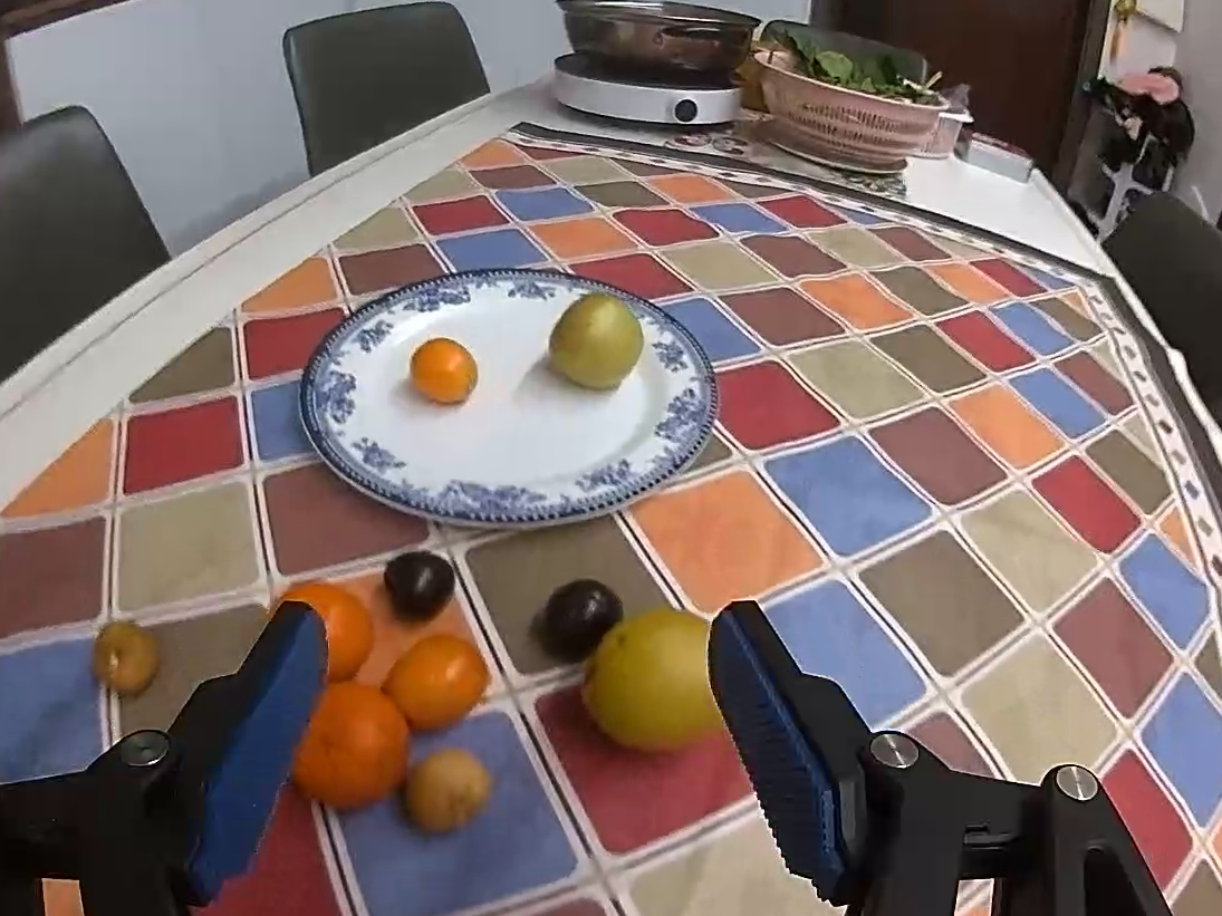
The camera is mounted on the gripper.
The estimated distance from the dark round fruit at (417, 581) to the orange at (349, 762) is 7.8 cm.
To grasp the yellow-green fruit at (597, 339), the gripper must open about 4.4 cm.
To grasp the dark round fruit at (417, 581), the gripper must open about 2.6 cm.
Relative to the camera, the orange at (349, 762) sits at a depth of 18.3 cm.
